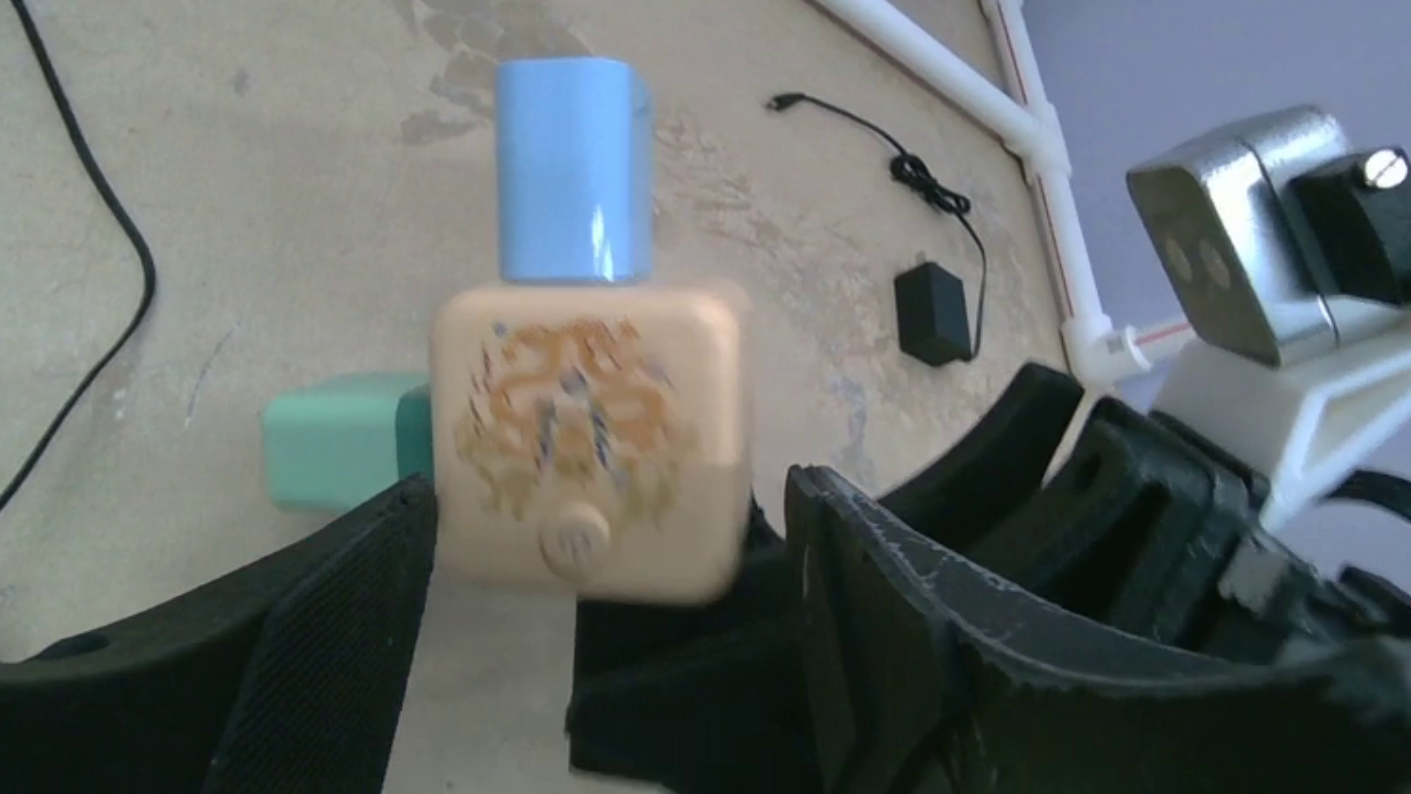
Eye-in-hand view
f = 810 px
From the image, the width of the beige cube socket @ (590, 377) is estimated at 54 millimeters.
